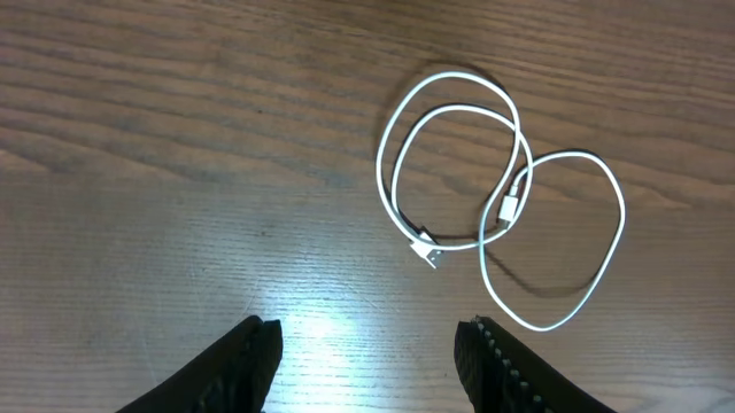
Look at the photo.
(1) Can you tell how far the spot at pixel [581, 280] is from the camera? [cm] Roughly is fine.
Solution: 29 centimeters
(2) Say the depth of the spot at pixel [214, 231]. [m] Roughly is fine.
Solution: 0.24 meters
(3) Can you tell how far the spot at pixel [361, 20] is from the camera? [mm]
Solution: 226 millimeters
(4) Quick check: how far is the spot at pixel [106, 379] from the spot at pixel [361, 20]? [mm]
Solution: 291 millimeters
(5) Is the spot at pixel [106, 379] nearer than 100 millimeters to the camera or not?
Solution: no
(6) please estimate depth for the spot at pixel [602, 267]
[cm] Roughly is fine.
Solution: 29 centimeters
